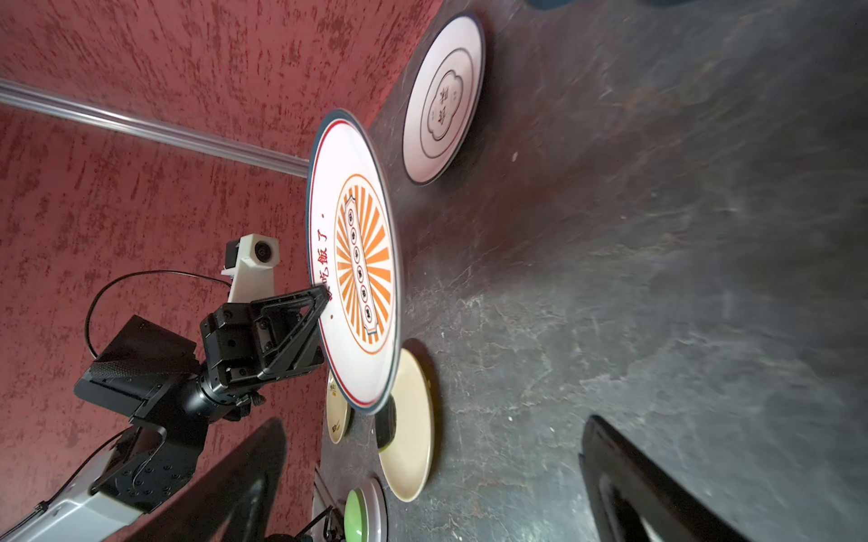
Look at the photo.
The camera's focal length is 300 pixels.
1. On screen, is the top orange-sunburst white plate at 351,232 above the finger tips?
yes
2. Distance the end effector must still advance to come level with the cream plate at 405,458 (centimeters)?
16.2
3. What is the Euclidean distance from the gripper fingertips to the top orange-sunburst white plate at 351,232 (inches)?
5.8
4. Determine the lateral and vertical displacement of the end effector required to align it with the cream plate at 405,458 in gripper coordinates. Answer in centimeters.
2.5 to the left and 26.6 down
